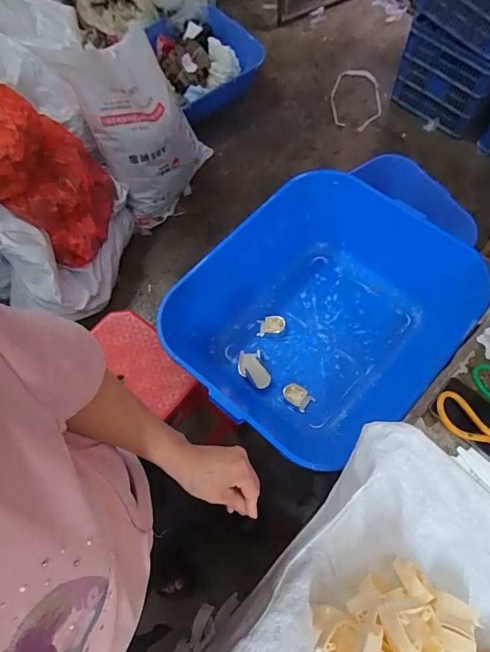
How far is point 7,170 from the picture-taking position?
1209mm

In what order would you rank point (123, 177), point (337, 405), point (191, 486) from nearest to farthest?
point (191, 486)
point (337, 405)
point (123, 177)

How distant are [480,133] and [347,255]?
1.335m

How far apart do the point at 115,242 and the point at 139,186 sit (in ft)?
0.738

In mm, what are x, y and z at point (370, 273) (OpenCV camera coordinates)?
(327, -126, 1015)

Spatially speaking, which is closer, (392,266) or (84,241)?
(392,266)

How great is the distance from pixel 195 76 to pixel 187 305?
1.379 meters

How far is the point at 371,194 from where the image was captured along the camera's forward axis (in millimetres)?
947

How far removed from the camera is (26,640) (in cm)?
19.3

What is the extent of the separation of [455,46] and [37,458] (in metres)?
2.198

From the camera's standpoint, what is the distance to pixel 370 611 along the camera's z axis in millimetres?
411

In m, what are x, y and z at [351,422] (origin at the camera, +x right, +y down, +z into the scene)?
(0.236, 0.216, 0.817)

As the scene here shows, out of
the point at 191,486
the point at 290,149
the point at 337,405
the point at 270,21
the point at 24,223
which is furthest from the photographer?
the point at 270,21

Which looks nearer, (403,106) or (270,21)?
(403,106)

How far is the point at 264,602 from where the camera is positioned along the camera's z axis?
19.35 inches

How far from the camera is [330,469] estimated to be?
0.641 meters

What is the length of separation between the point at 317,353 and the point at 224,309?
24.7 centimetres

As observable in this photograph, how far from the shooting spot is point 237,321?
968mm

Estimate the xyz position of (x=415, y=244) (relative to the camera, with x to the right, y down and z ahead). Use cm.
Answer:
(40.8, -18.3, 93.8)

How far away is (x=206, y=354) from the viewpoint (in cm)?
91.5

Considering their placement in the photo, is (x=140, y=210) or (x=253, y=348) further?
(x=140, y=210)

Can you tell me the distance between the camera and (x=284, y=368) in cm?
90.9

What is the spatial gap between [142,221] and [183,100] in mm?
557
